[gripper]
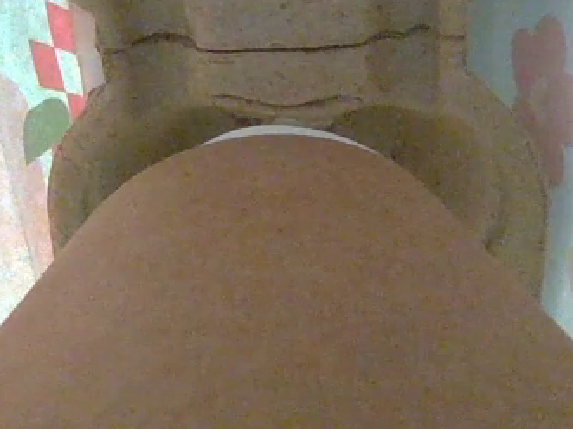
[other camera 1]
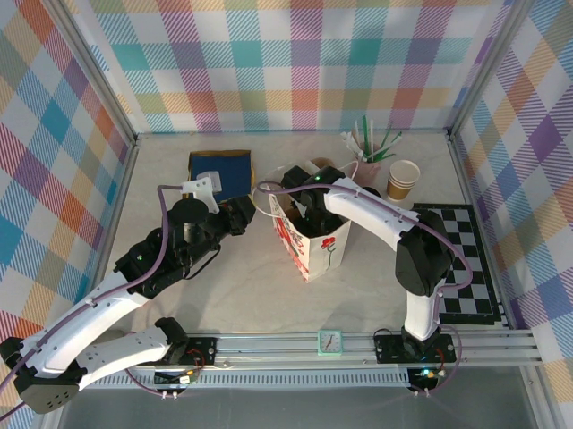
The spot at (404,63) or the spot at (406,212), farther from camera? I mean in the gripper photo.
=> the spot at (404,63)
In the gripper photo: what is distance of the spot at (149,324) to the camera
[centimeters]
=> 6 centimeters
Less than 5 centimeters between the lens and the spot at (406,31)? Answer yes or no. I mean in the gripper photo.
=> no
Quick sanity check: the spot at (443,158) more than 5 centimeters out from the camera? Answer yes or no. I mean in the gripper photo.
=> yes
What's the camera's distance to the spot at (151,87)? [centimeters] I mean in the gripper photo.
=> 11 centimeters
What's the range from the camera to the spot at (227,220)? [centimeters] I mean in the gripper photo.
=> 8 centimeters
